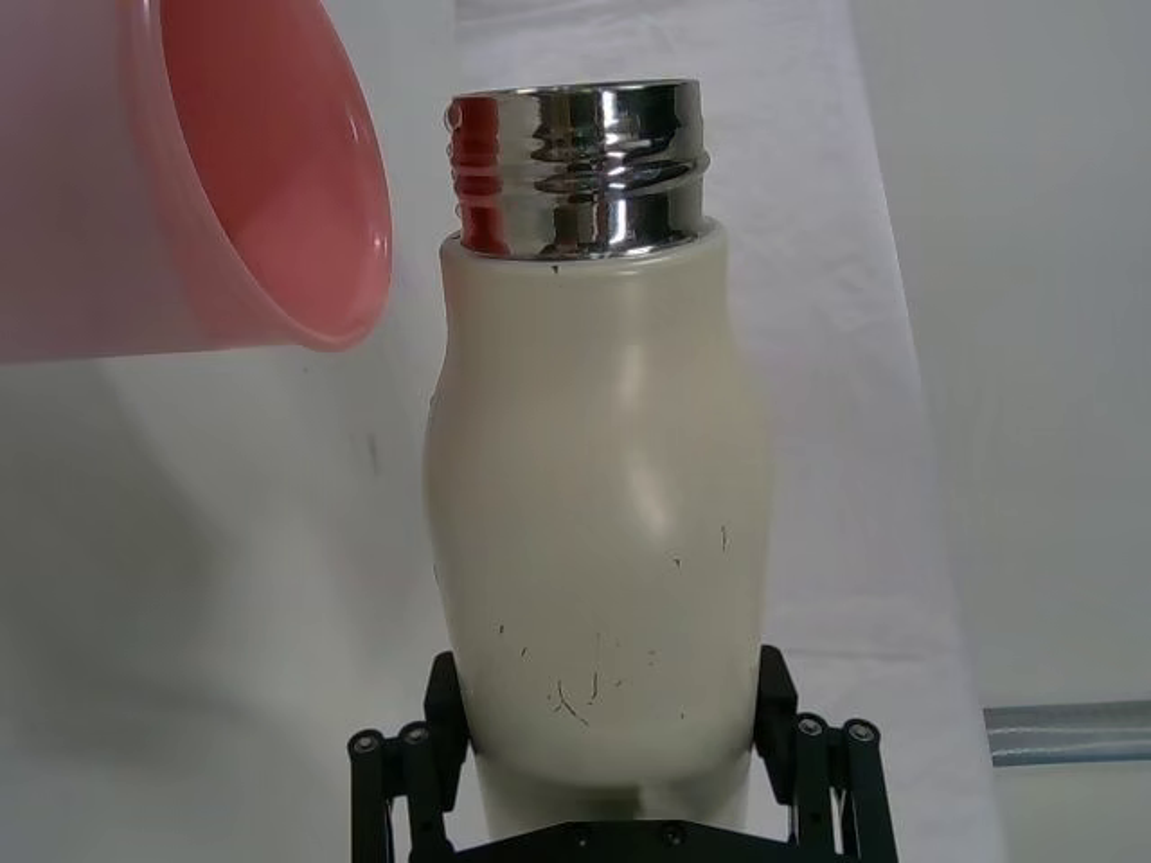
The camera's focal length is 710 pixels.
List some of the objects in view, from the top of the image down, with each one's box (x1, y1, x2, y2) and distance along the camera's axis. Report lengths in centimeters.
- pink plastic cup: [0, 0, 390, 361]; 8.7 cm
- white cloth: [457, 0, 1002, 863]; 47.7 cm
- white cloth: [0, 0, 459, 863]; 20.6 cm
- grey metal tube: [984, 701, 1151, 766]; 63.4 cm

